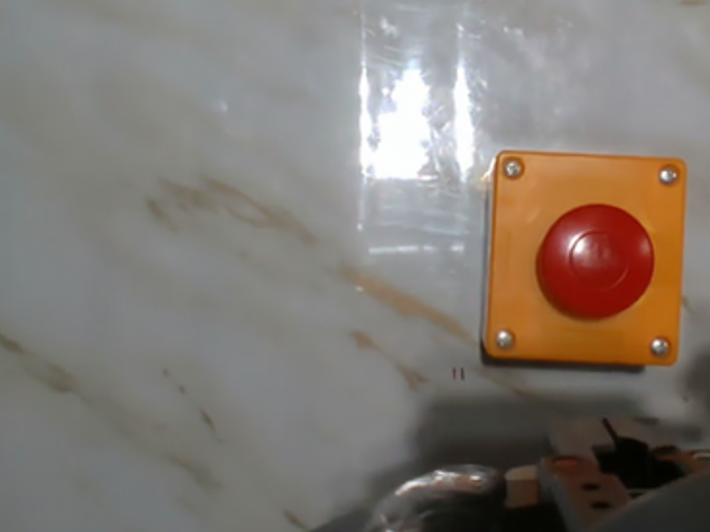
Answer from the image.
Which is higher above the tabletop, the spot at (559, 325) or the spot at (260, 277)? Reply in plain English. It's the spot at (559, 325).
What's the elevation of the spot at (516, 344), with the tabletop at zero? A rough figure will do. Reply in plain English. It's 62 millimetres up.
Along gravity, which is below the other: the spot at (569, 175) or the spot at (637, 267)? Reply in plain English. The spot at (569, 175) is lower.
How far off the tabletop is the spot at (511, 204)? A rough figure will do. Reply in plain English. Its height is 63 millimetres.
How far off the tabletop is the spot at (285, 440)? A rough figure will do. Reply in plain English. Its height is 0 millimetres.
